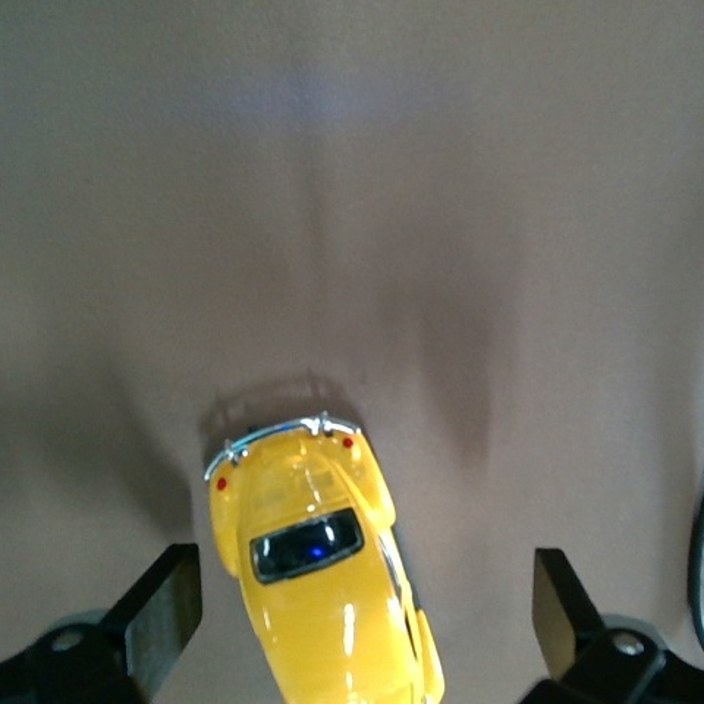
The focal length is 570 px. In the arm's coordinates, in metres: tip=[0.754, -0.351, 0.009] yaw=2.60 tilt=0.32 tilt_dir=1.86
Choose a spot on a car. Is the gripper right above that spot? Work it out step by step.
Car: at (321, 581)
Where the gripper would land: (372, 560)
Gap right in the image ~ -0.016 m
Gap up in the image ~ 0.017 m (measured in the arm's xy plane; from this camera angle, the point appears below the landing spot)
Image right, in the arm's axes = (cos(yaw), sin(yaw)) = (cos(2.60), sin(2.60)) = (-0.857, 0.516)
Image up, in the arm's axes = (-sin(yaw), cos(yaw)) = (-0.516, -0.857)
Move = gap right * image right + gap up * image up = -0.016 * (-0.857, 0.516) + 0.017 * (-0.516, -0.857) = (0.005, -0.023) m
Target = tip + move = (0.754, -0.351) + (0.005, -0.023) = (0.759, -0.374) m
Length of the move = sqrt(0.005**2 + (-0.023)**2) = 0.024 m
Lined up (within 0.02 m)? 0.024 >= 0.02, so no
